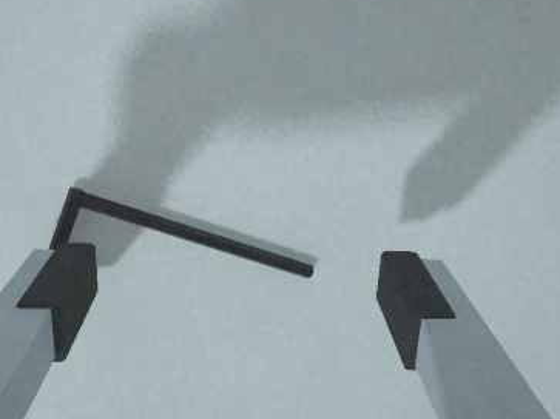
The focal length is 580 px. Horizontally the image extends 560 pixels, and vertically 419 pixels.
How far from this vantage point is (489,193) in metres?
0.180

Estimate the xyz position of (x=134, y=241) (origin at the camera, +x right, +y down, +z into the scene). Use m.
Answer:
(-0.040, 0.008, 0.157)

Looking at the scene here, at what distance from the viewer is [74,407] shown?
6.50 inches

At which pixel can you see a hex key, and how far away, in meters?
(168,228), 0.155 meters

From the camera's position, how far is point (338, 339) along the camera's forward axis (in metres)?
0.180

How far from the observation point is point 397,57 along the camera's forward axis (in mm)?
163

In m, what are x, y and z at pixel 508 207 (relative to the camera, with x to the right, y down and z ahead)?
(0.070, -0.001, 0.183)

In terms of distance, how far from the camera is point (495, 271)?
0.615 ft

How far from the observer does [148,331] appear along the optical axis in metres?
0.165

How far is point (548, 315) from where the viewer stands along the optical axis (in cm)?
19.6

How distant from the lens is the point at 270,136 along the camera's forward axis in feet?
0.523

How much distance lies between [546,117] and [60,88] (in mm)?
140
